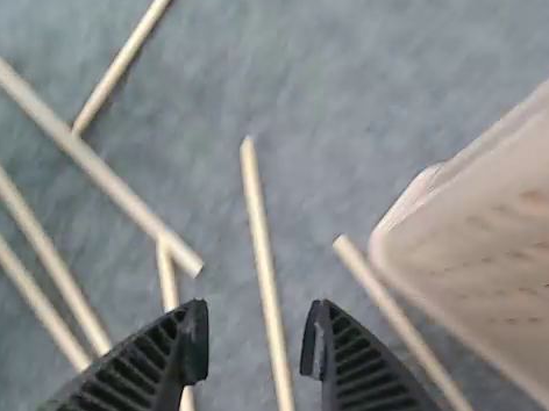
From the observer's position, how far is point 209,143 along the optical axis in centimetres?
27.2

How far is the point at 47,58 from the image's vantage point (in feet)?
0.901

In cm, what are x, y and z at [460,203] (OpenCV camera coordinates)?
(6.0, 0.0, 17.5)

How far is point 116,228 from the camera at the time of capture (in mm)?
252

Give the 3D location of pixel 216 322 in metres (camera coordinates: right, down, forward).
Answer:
(-0.027, 0.056, 0.246)

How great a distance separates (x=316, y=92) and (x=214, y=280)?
0.117m

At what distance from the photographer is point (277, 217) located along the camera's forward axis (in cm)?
26.5

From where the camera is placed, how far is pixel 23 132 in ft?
0.855

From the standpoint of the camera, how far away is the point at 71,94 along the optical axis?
270mm

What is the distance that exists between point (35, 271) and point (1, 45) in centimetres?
12.2

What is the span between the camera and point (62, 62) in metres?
0.275

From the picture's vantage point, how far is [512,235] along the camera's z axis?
0.161 metres

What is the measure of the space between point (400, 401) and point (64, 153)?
0.713 ft

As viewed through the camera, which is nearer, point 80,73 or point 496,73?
point 80,73

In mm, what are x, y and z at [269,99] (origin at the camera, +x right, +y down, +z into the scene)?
(-3, -57, 284)

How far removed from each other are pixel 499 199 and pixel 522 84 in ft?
0.609

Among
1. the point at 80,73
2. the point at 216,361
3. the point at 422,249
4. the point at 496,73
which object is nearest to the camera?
the point at 422,249

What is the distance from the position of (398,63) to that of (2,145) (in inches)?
8.43

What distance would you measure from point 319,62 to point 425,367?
17.0 centimetres

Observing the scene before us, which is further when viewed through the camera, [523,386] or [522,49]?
[522,49]

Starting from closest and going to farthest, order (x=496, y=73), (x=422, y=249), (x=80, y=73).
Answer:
(x=422, y=249) → (x=80, y=73) → (x=496, y=73)

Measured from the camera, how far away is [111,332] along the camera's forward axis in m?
0.238

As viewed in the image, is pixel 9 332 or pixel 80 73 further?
pixel 80 73
